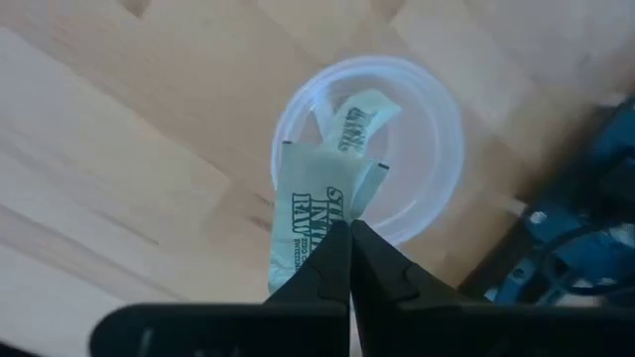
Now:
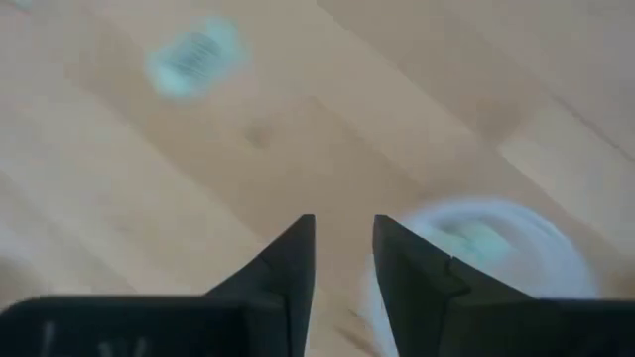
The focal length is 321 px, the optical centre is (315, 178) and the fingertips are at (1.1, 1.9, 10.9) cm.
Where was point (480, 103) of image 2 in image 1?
out of view
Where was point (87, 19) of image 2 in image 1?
out of view
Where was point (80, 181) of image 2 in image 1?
out of view
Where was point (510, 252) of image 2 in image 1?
[399, 115]
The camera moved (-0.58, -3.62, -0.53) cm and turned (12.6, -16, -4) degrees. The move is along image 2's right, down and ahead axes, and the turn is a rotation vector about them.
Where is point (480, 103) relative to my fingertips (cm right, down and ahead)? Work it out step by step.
Same point in image 1: out of view, so can't triangulate
Depth ≈ 20.3 cm
Right of the camera = (x - centre x) * depth / focal length = (480 - 315) * 20.3 / 321 = 10.4 cm
Down from the camera = (y - centre y) * depth / focal length = (103 - 178) * 20.3 / 321 = -4.7 cm
From the fingertips = (right, down, depth) - fingertips = (10.4, -4.7, 20.3) - (1.1, 1.9, 10.9) = (9.3, -6.6, 9.4) cm
If I closed now, would that point be between the fingertips? no
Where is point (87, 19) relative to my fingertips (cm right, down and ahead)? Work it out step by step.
Same point in image 1: out of view, so can't triangulate
Depth ≈ 22.7 cm
Right of the camera ≈ -16.4 cm
Down from the camera ≈ -11.4 cm
From the fingertips = (right, down, depth) - fingertips = (-16.4, -11.4, 22.7) - (1.1, 1.9, 10.9) = (-17.5, -13.3, 11.8) cm
If I closed now, would that point be between the fingertips? no
